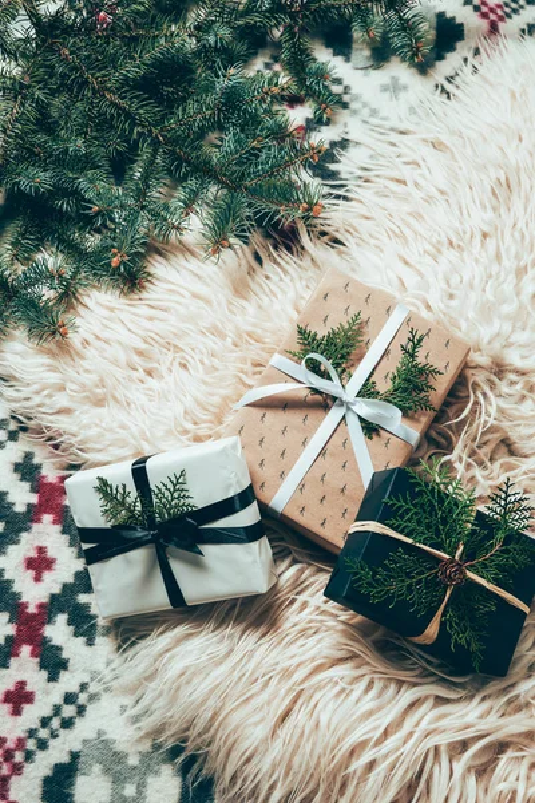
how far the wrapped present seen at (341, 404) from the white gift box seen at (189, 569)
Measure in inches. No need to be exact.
roughly 8 inches
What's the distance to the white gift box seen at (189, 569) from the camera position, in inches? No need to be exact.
roughly 35 inches
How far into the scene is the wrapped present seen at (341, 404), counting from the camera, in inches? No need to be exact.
roughly 35 inches
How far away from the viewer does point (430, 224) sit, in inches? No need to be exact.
roughly 38 inches
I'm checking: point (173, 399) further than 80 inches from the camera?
no
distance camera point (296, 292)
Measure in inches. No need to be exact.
roughly 38 inches
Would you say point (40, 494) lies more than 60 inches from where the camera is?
no
